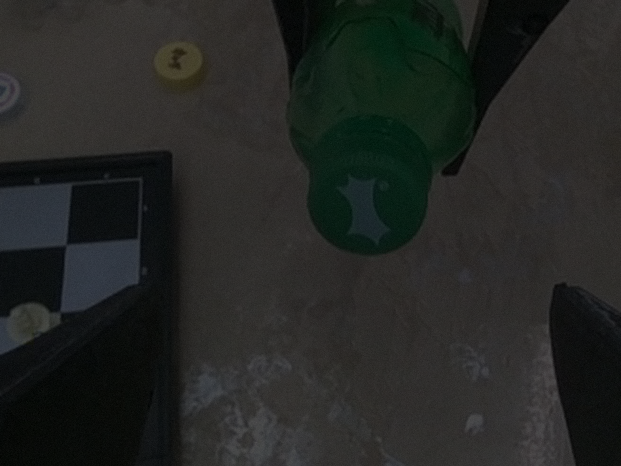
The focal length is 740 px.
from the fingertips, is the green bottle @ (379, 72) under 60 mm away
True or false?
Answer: false
